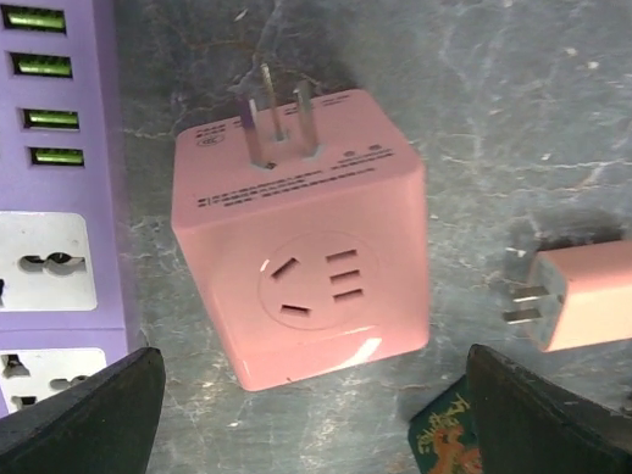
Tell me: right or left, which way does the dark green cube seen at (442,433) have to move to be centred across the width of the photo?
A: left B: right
A
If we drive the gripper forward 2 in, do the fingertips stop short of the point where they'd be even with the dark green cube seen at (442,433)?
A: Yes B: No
B
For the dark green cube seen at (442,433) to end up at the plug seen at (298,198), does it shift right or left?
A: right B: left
B
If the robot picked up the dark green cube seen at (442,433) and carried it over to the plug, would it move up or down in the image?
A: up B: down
A
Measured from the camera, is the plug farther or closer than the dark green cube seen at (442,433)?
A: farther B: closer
B
